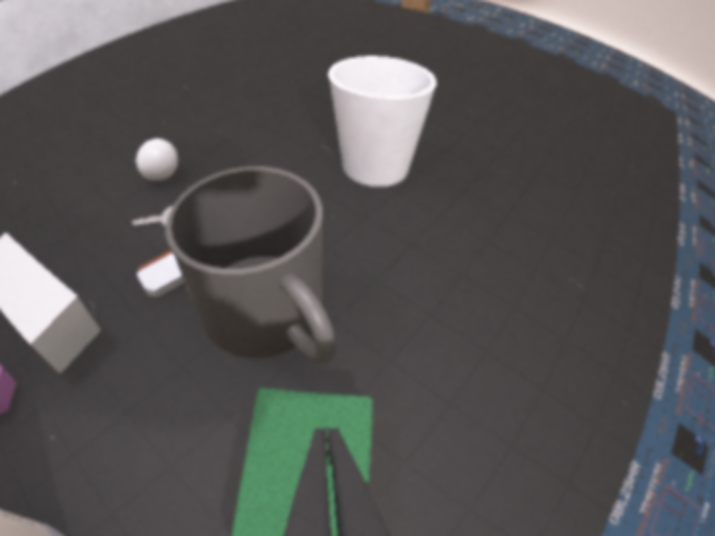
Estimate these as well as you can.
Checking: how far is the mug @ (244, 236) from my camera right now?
approx. 27.7 centimetres

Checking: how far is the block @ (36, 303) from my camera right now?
approx. 20.9 centimetres

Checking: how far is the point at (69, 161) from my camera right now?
approx. 37.9 centimetres

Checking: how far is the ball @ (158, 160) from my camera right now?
approx. 33.0 centimetres

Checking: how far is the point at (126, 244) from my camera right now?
approx. 30.1 centimetres

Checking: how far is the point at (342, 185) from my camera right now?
approx. 36.2 centimetres

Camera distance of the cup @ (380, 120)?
approx. 30.3 centimetres

